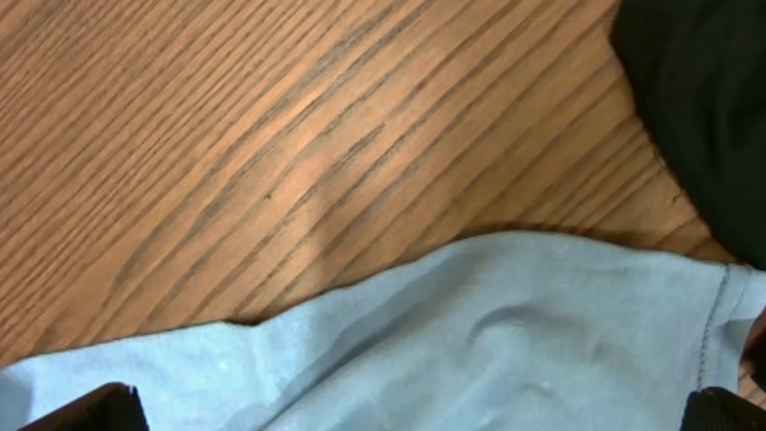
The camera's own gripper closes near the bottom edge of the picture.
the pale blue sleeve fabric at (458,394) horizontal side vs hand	Right.
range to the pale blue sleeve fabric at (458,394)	219 mm.
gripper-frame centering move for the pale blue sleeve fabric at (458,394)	Right 17 mm; down 85 mm.
